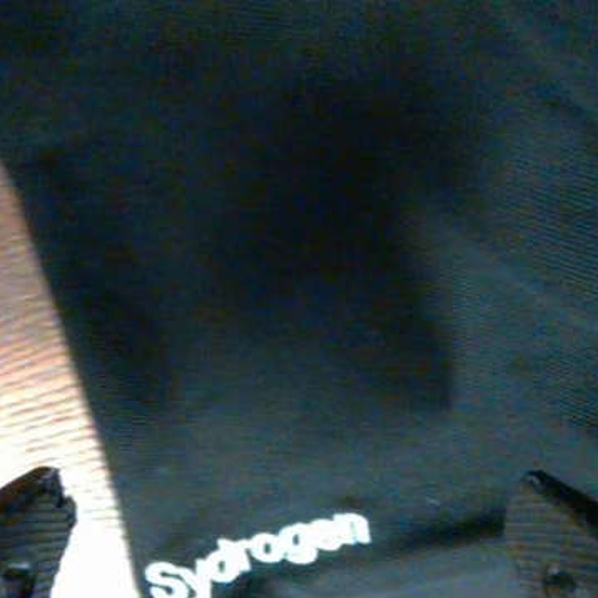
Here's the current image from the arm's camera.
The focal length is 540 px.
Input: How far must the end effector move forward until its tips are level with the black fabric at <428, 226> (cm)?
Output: ~3.2 centimeters.
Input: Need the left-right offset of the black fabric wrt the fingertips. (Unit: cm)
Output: Right by 2.8 centimeters.
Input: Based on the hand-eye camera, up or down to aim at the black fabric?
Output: Up.
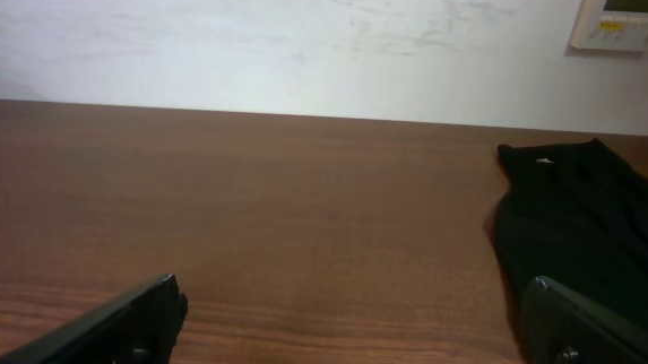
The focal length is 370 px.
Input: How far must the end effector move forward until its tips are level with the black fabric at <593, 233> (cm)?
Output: ~24.6 centimeters.
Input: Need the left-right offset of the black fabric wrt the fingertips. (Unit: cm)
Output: Right by 25.2 centimeters.
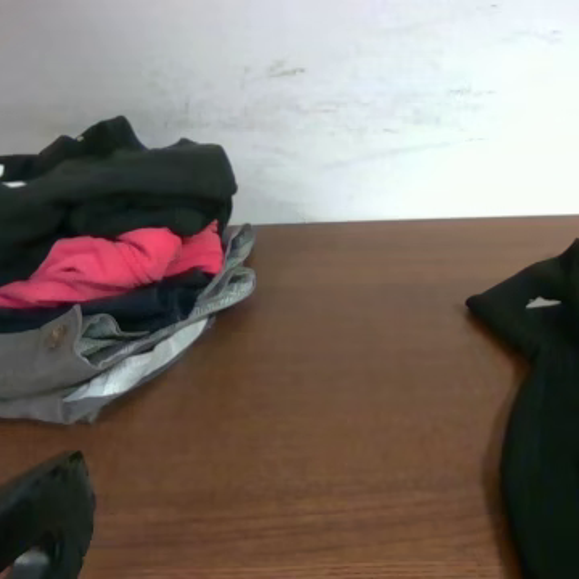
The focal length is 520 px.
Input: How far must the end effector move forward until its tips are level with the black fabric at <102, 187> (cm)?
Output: ~29.4 centimeters.
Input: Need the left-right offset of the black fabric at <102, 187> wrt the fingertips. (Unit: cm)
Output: Left by 17.6 centimeters.
